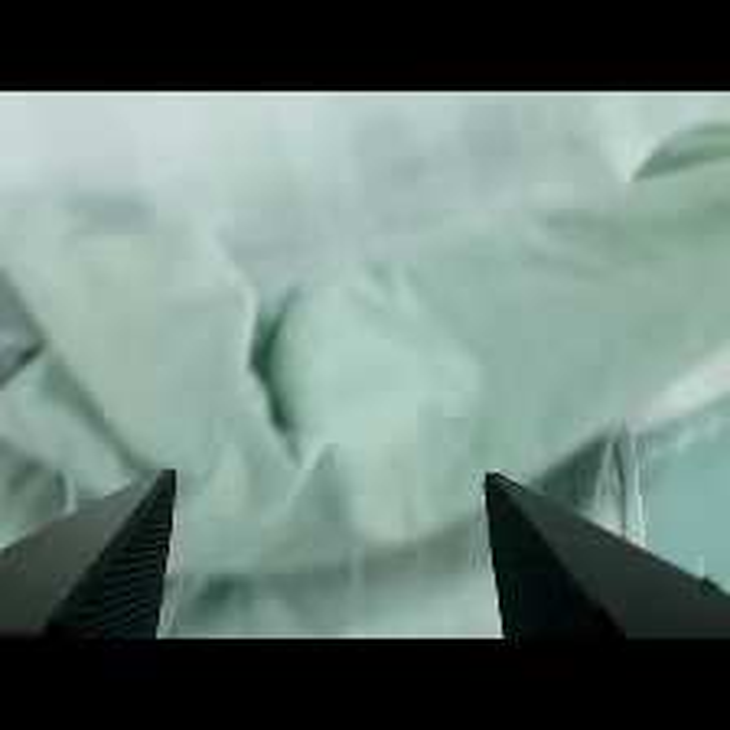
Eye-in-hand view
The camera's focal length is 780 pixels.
**What's the z-distance of the point at (571, 216) from the camera? [centimetres]**
Approx. 48.7 cm

**Can you measure the point at (206, 148) to the point at (571, 216)? [centimetres]**
Approx. 23.6 cm

**Compared with the point at (206, 148), is the point at (725, 513) closer to the camera? (yes/no)**
No

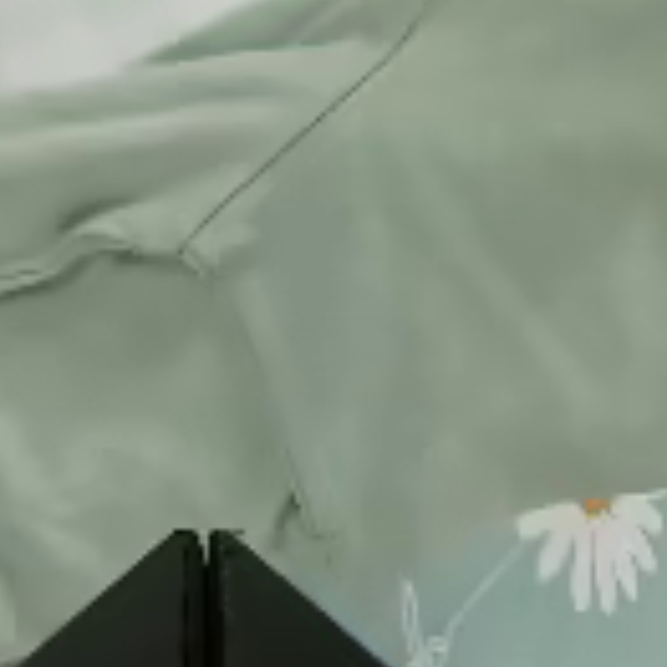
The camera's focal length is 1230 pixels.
**What's the z-distance of the point at (241, 201) from the camera? [centimetres]**
Approx. 40.8 cm

**Can you measure the point at (53, 414) to the point at (241, 201)? [centimetres]**
Approx. 10.9 cm

**Compared with the point at (53, 414), is the point at (287, 557) closer to the camera? (yes/no)**
No

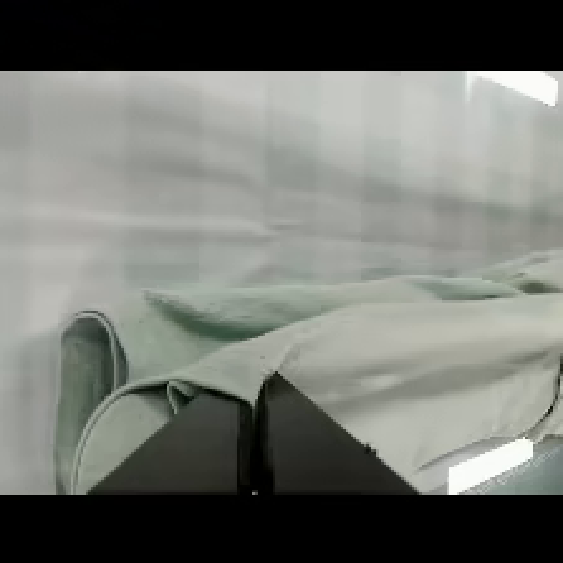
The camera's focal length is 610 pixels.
**What's the z-distance of the point at (172, 107) from the camera? [centimetres]**
Approx. 26.6 cm

**Can you measure the point at (256, 266) to the point at (299, 193)? [centimetres]**
Approx. 5.0 cm

**Compared with the point at (155, 183), is the point at (256, 266) closer to the camera? (yes/no)**
No

